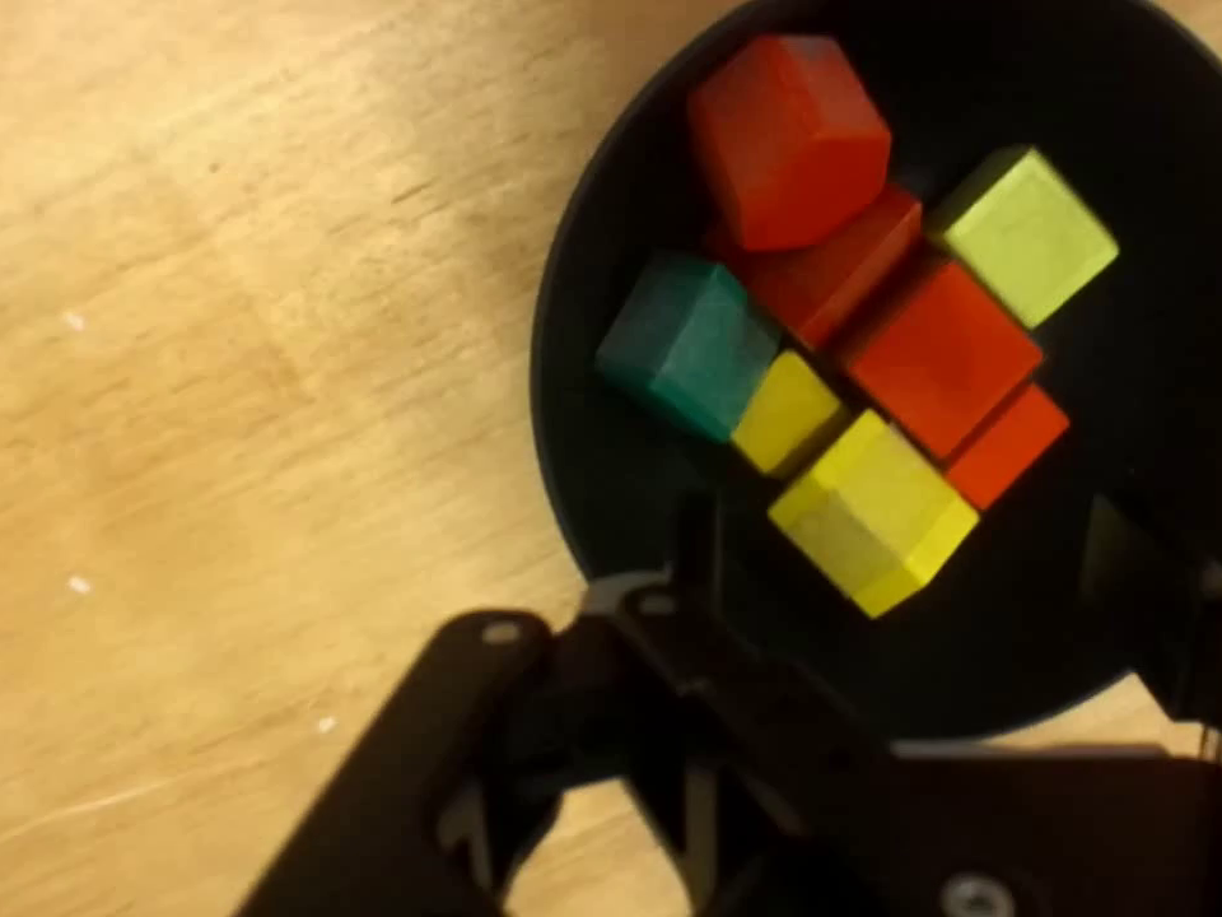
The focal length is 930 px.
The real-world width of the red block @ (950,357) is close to 38 millimeters.
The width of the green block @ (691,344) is 38 millimeters.
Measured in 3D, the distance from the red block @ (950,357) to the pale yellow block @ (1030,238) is 32 millimeters.
